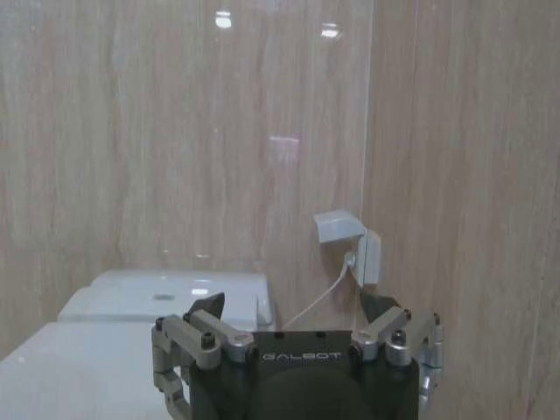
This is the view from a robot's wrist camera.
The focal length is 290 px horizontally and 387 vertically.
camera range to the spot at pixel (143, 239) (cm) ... 79
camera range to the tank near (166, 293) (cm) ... 57
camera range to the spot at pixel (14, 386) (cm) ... 42
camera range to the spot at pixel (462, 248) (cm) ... 41
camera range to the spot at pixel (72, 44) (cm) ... 78
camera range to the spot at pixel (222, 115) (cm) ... 78
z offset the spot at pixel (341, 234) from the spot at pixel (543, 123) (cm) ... 38
